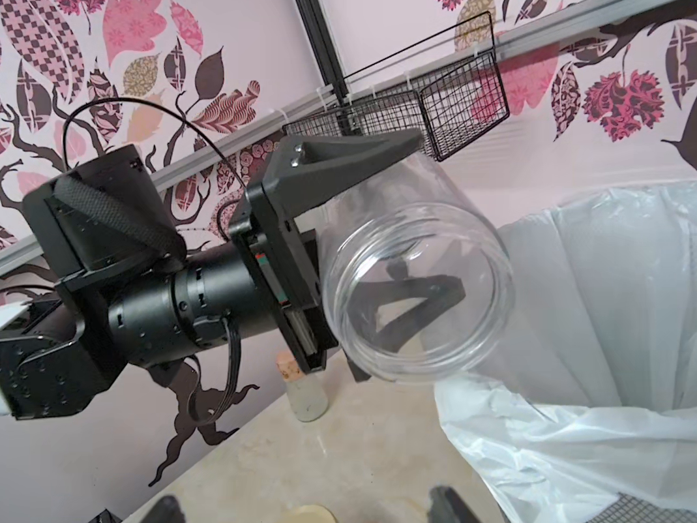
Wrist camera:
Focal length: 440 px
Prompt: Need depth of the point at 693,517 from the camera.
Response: approx. 21.8 centimetres

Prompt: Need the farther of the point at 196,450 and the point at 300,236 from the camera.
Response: the point at 196,450

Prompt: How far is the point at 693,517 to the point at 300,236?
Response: approx. 22.0 centimetres

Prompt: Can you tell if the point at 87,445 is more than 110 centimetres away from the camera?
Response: no

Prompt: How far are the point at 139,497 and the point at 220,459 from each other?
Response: approx. 17.9 centimetres

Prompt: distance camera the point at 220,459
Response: approx. 73.5 centimetres

